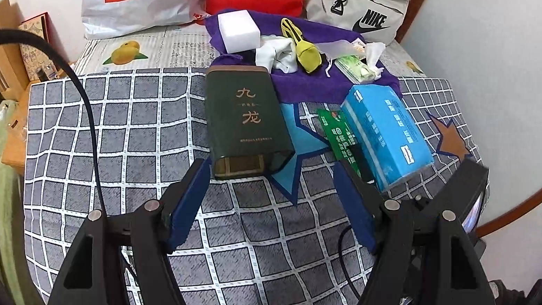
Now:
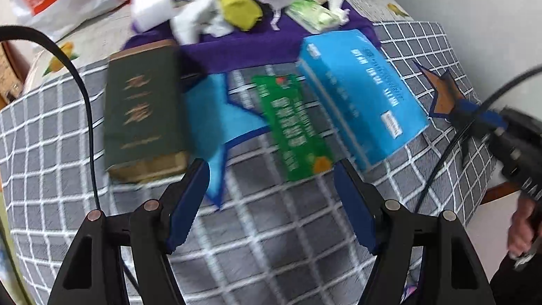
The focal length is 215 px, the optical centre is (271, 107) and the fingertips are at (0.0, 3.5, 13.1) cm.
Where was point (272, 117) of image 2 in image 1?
[333, 141]
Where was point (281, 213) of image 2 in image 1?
[337, 210]
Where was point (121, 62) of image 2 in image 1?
[225, 75]
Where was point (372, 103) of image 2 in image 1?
[395, 138]
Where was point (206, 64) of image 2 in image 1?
[280, 93]
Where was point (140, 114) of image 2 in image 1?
[254, 118]
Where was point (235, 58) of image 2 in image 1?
[304, 93]
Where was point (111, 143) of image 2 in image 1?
[222, 137]
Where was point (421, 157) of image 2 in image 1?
[430, 182]
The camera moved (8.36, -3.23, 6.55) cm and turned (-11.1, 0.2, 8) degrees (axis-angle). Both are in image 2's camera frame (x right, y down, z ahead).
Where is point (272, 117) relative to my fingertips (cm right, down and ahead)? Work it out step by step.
In image 1: (333, 141)
Lens distortion: small
Without the rotation = (333, 141) rotated by (11.1, -0.2, -8) degrees = (333, 90)
Shift in x = 333 − 272 = 61 px
Pixels from centre = 333 − 271 = 62 px
Depth = (focal length × move right − pixels from centre × move ahead) ÷ shift = (215 × 8.36 − 62 × 6.55) ÷ 61 = (1797.4 − 406.1) ÷ 61 = 1391.3 ÷ 61 = 22.8 cm
Right of the camera = (x − centre x) × depth ÷ focal length = (272 − 271) × 22.8 ÷ 215 = 0.1 cm
Down from the camera = (y − centre y) × depth ÷ focal length = (117 − 107) × 22.8 ÷ 215 = 1.1 cm
From the fingertips = (right, down, depth) − fingertips = (0.1, 1.1, 22.8) − (0.0, 3.5, 13.1) = (0.1, -2.4, 9.7) cm
Is that point where the fingertips would close? no
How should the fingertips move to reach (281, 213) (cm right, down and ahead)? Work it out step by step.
In image 1: (337, 210)
Lens distortion: too large to triangulate
Estimated depth ≈ 18.2 cm
Right of the camera ≈ 1.0 cm
Down from the camera ≈ 9.9 cm
From the fingertips = (right, down, depth) − fingertips = (1.0, 9.9, 18.2) − (0.0, 3.5, 13.1) = (1.0, 6.4, 5.1) cm
Is that point where the fingertips would close? no
